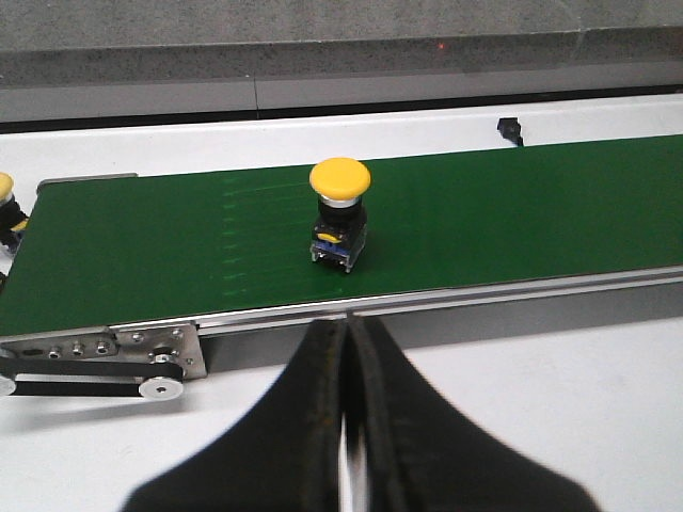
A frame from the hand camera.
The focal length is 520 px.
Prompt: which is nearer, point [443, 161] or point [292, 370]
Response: Point [292, 370].

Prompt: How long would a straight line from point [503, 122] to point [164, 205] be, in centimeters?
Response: Roughly 39.9 cm.

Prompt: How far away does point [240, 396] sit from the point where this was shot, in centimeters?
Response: Roughly 37.7 cm.

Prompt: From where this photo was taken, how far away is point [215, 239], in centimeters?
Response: Roughly 39.0 cm.

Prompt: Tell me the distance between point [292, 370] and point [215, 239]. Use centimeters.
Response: Roughly 31.1 cm.

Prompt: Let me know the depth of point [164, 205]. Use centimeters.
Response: Roughly 41.5 cm.

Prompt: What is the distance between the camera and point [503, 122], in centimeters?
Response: Roughly 61.4 cm.

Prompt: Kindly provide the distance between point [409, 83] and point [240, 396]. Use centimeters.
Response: Roughly 41.0 cm.

